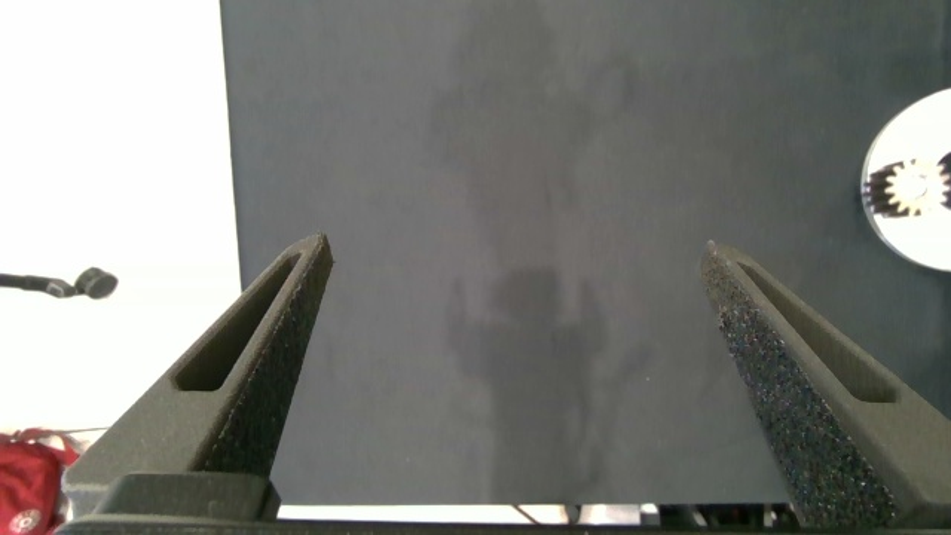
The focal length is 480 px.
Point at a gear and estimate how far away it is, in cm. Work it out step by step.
Location: (919, 180)
Edges: (917, 159), (917, 214)
Size in pixels = 214 - 159 = 55 px
Real size: about 4.0 cm
Distance = focal length * real size / size in pixels = 480 * 4.0 / 55 = 34.9 cm
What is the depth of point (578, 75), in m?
0.41
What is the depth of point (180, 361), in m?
0.08
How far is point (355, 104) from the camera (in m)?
0.43
